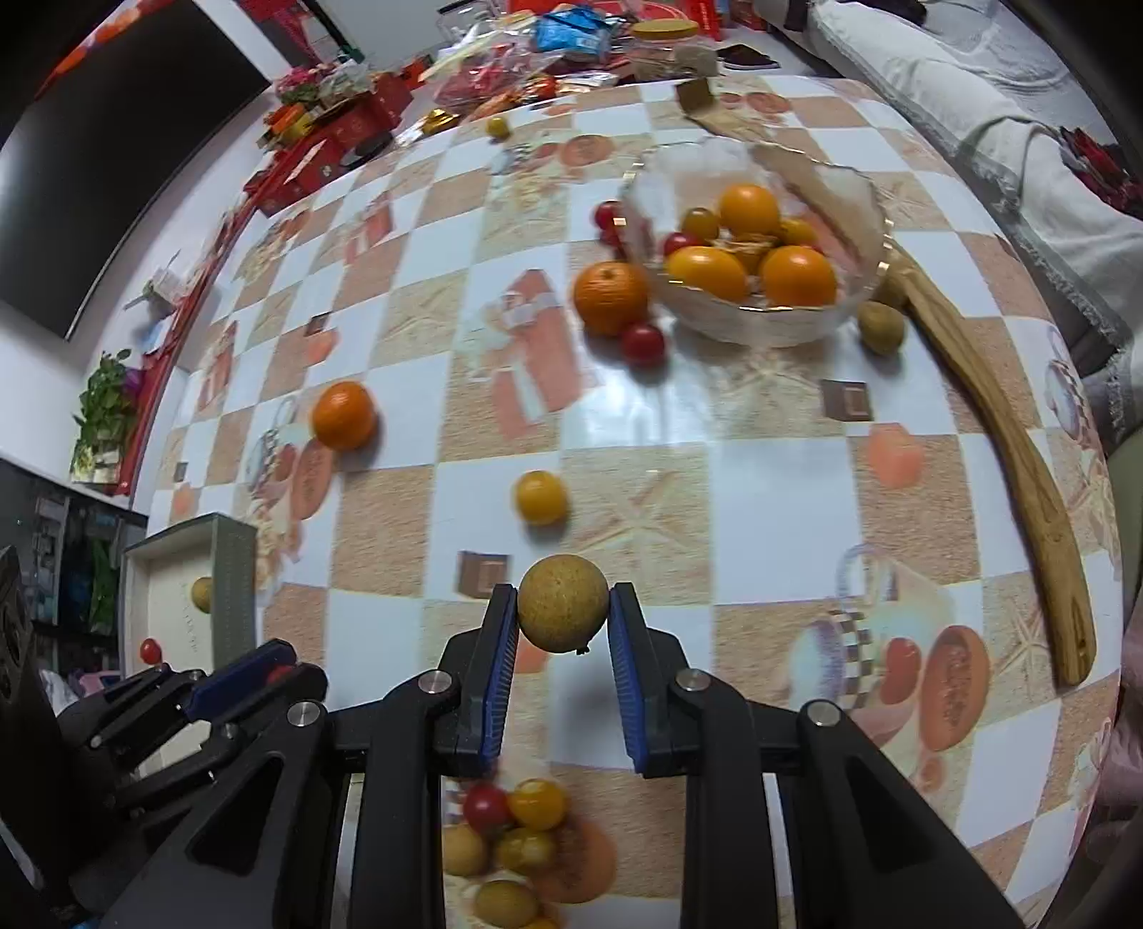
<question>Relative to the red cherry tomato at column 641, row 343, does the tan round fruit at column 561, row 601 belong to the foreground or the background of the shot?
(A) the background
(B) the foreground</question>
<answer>(B) the foreground</answer>
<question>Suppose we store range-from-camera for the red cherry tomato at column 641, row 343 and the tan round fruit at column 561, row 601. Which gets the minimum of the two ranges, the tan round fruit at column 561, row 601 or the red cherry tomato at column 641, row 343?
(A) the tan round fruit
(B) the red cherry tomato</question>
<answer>(A) the tan round fruit</answer>
